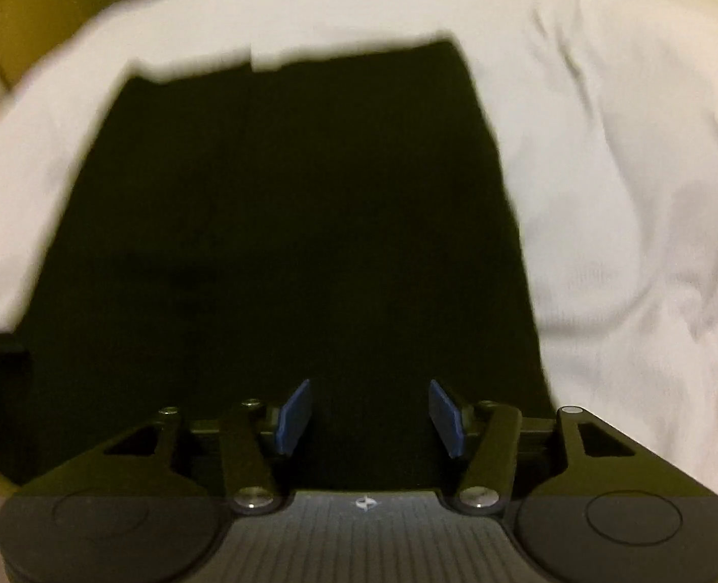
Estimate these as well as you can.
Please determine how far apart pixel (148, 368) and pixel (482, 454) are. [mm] approximately 179 mm
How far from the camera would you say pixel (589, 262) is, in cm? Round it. approximately 21 cm
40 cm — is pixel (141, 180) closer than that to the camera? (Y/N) Y
